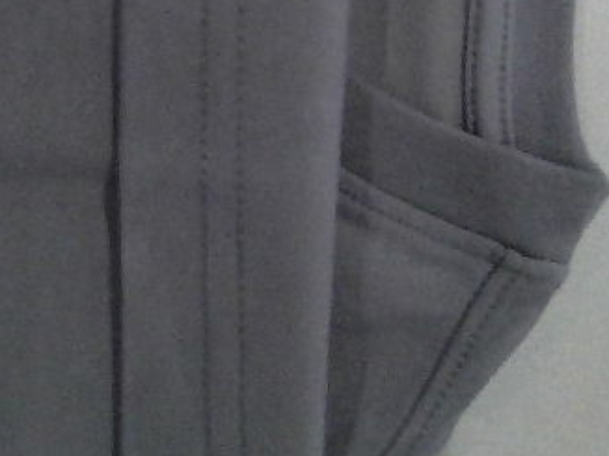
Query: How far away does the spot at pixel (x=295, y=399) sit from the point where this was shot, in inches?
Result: about 6.2 in
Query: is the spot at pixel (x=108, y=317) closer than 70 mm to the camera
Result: no
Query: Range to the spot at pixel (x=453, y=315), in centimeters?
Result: about 17.1 cm
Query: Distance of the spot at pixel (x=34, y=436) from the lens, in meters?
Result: about 0.149 m
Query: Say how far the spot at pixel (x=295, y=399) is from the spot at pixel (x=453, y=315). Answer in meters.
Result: about 0.036 m
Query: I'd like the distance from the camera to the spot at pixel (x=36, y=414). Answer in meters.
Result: about 0.148 m
